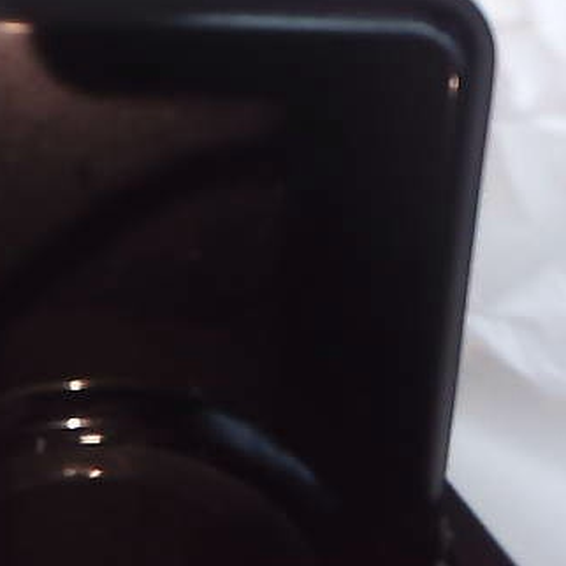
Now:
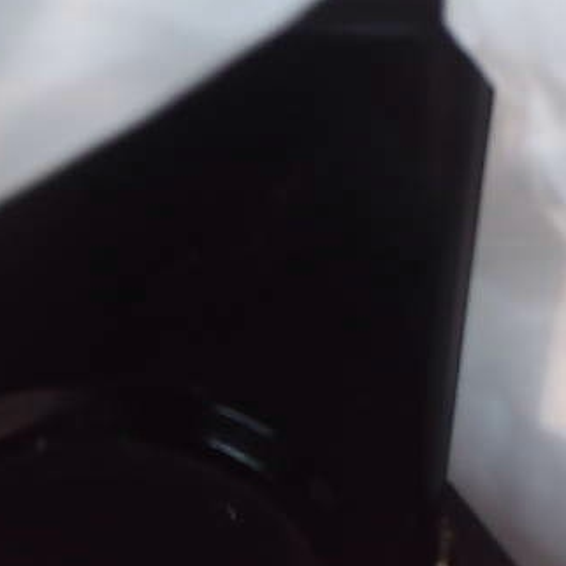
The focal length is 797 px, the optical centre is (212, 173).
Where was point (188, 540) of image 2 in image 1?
moved
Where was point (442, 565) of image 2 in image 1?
on the gripper
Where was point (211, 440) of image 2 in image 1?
moved
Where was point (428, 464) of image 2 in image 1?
on the gripper
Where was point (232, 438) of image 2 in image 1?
moved
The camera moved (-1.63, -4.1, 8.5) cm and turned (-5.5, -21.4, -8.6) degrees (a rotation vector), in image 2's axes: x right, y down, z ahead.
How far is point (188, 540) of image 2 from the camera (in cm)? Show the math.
In image 1: it moved, so can't triangulate
Depth by eye ≈ 8.4 cm
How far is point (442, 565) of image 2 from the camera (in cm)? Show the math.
In image 1: it moves with the camera, so can't triangulate
Depth by eye ≈ 8.9 cm
